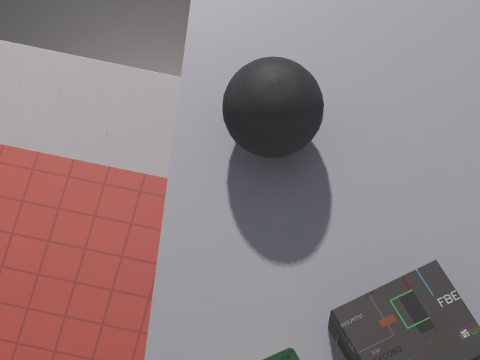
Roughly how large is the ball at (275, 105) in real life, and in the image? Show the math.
Physical span ≈ 6.6 cm
Opposite edges: (228, 130), (318, 84)
Span in the image = √((318 − 228)² + (130 − 84)²) = 101 px
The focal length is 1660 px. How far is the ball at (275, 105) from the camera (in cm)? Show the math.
Distance = focal length × physical span / span in the image = 1660 × 6.6 / 101 = 108.5 cm
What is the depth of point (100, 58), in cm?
228.3
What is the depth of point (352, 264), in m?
1.074
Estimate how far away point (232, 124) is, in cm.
107.4
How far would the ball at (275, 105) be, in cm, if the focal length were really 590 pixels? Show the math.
Distance = focal length × physical span / span in the image = 590 × 6.6 / 101 = 38.6 cm
